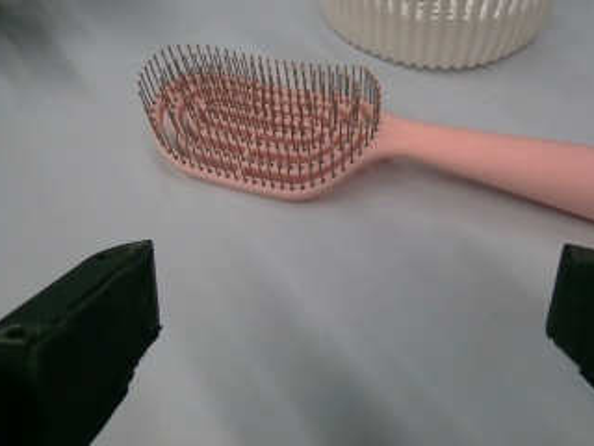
Question: Depth reading at pixel x=232, y=114, in mm? Leave out the unit.
Answer: 210

Question: Depth reading at pixel x=548, y=376, in mm? Leave out the unit.
Answer: 135

Question: Depth reading at pixel x=348, y=253, in mm? Leave out the unit.
Answer: 171

